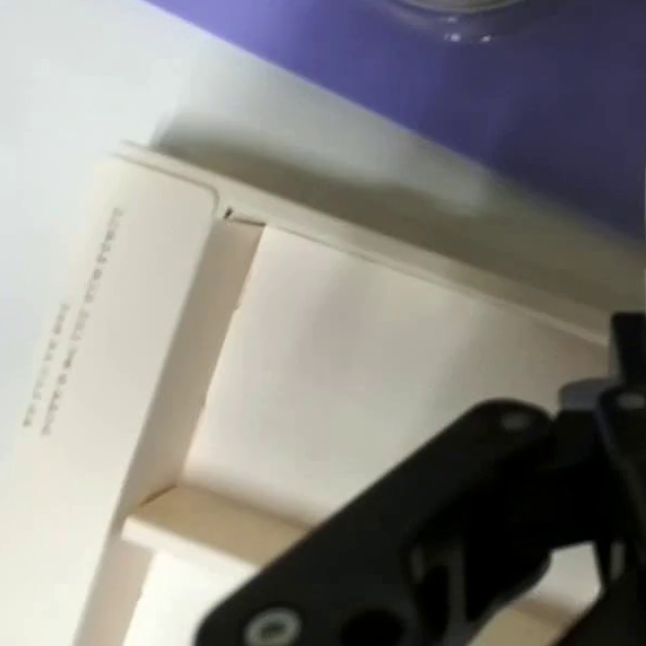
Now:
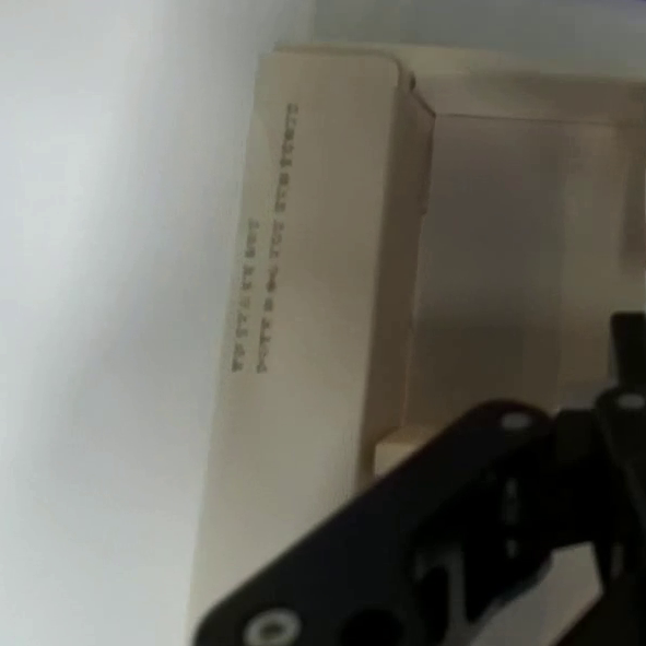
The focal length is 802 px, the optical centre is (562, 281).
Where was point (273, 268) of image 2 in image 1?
[73, 349]
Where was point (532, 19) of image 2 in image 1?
[376, 152]
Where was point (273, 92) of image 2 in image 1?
[105, 193]
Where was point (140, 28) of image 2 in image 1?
[32, 66]
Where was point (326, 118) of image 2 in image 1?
[145, 229]
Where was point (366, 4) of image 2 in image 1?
[235, 98]
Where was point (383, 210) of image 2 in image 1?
[175, 323]
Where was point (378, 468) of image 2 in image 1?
[126, 536]
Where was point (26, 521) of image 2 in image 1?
out of view
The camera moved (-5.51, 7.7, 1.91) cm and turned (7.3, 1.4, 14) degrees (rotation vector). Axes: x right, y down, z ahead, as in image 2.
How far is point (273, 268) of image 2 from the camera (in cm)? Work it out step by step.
In image 1: (73, 349)
Lens distortion: small
Without the rotation = (73, 349) rotated by (-7.3, -1.4, -14) degrees = (76, 580)
Parallax in y = 580 - 268 = 312 px
Pixels from centre = 580 - 281 = 299 px
Depth = (focal length * move down - pixels from centre * move ahead) / parallax = (802 * 7.7 - 299 * 1.91) / 312 = (6175.4 - 571.09) / 312 = 5604.31 / 312 = 18.0 cm
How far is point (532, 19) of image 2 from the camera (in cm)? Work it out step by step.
In image 1: (376, 152)
Lens distortion: small
Without the rotation = (376, 152) rotated by (-7.3, -1.4, -14) degrees = (344, 305)
Parallax in y = 305 - 19 = 286 px
Pixels from centre = 305 - 281 = 24 px
Depth = (focal length * move down - pixels from centre * move ahead) / parallax = (802 * 7.7 - 24 * 1.91) / 286 = (6175.4 - 45.84) / 286 = 6129.56 / 286 = 21.4 cm
